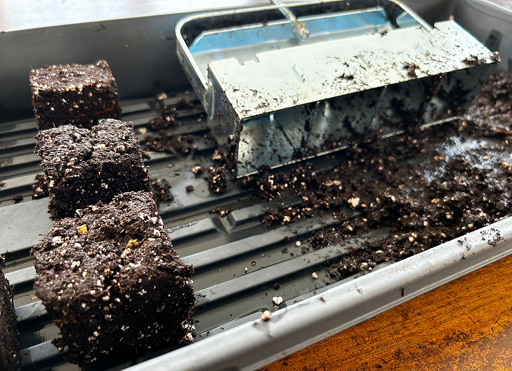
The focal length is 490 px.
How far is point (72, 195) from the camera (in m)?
0.225
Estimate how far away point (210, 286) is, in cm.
23.3
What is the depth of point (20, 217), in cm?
25.0
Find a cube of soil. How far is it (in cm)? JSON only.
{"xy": [114, 281], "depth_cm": 18.2}
